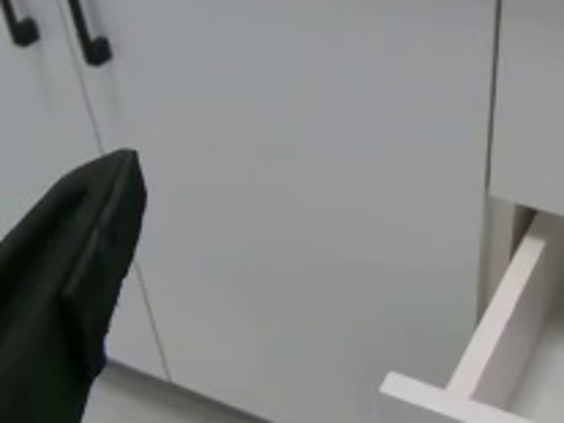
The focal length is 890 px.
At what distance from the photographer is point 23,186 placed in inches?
38.12

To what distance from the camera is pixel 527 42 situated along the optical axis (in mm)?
564

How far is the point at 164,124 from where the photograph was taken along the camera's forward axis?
0.796 meters

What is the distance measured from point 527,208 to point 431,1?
0.655 feet

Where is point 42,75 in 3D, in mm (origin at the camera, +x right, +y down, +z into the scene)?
(-207, -120, 840)

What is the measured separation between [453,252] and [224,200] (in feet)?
0.724

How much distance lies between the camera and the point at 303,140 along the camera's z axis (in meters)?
0.723

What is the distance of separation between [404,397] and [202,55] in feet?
1.092

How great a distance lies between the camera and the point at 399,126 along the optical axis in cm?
66.2

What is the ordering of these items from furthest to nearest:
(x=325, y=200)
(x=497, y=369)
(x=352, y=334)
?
(x=352, y=334) > (x=325, y=200) > (x=497, y=369)

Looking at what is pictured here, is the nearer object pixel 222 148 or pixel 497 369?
pixel 497 369

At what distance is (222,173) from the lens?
797mm

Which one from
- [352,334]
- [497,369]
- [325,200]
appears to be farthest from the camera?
[352,334]

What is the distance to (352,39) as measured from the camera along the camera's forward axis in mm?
636

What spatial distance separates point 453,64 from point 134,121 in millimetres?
322

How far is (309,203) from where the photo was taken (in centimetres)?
76.6

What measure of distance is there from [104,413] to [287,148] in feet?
1.869

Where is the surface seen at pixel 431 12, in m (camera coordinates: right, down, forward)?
(0.102, -0.132, 0.589)

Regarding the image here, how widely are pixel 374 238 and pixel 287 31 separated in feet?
0.630

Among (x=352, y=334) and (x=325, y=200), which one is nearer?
(x=325, y=200)

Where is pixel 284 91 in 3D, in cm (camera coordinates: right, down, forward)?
(0.5, -9.2, 70.0)

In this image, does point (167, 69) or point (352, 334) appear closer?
point (167, 69)

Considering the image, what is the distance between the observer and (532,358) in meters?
0.743
